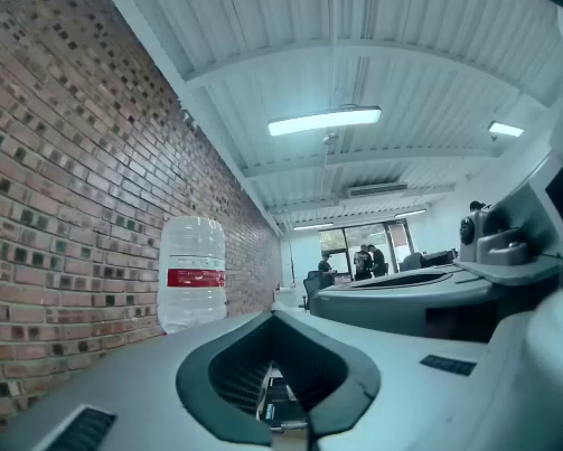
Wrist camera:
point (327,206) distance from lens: 3.9 metres.
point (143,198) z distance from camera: 0.7 metres.
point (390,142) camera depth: 2.4 metres.
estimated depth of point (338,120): 1.5 metres.
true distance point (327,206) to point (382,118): 2.3 metres.
